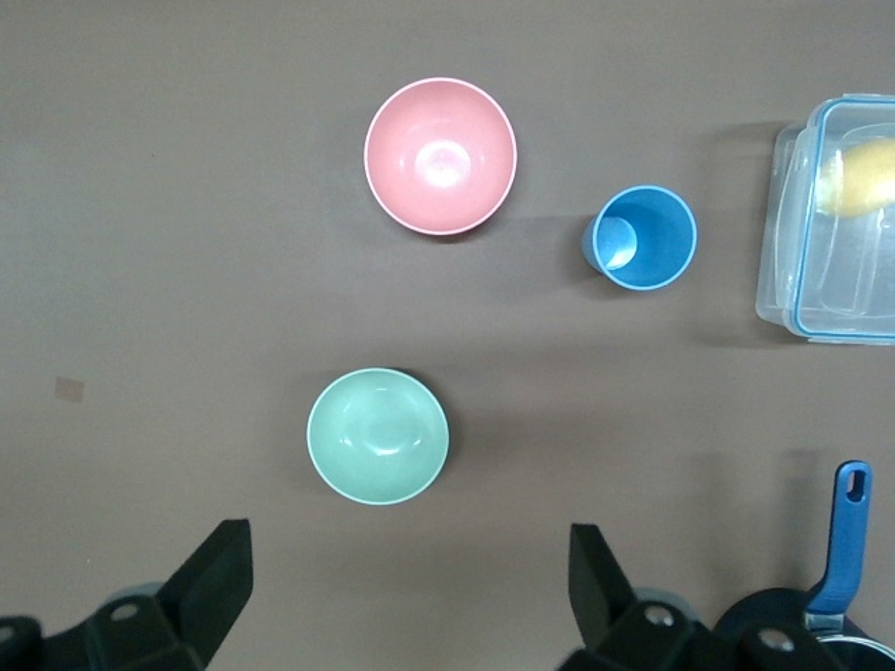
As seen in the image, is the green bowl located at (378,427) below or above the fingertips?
The green bowl located at (378,427) appears above the fingertips in the image.

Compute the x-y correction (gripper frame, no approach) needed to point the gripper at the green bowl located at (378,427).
Aligning the claw with the green bowl located at (378,427) in the end effector's frame takes 61 mm to the left and 79 mm down.

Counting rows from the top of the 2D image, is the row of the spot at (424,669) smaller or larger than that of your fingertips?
The row number is larger for the spot at (424,669).

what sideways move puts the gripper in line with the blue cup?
The horizontal offset in the image from the tool tip to the blue cup is 198 mm to the right.

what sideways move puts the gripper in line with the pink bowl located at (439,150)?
The horizontal offset in the image from the tool tip to the pink bowl located at (439,150) is 4 mm to the right.

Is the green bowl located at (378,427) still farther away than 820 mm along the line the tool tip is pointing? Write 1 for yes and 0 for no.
0

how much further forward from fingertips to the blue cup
In the gripper's forward direction, the gap from the tips to the blue cup measures 380 mm.

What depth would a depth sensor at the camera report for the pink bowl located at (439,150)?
Along the camera's viewing axis, the pink bowl located at (439,150) is 519 mm out.

